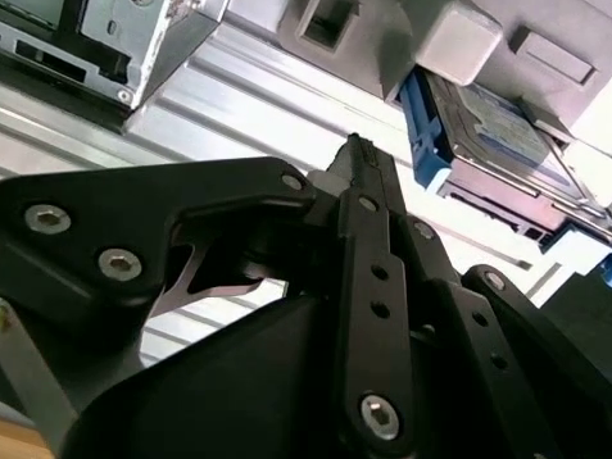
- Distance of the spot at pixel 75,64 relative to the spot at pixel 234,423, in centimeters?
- The straight-line distance between the spot at pixel 234,423 and the spot at pixel 75,64 is 17.3 centimeters.
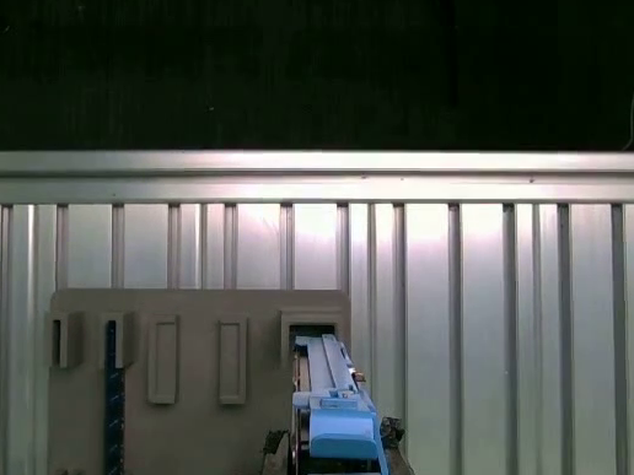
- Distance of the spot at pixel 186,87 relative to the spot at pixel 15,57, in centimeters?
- The straight-line distance between the spot at pixel 15,57 and the spot at pixel 186,87 is 41.2 centimeters.
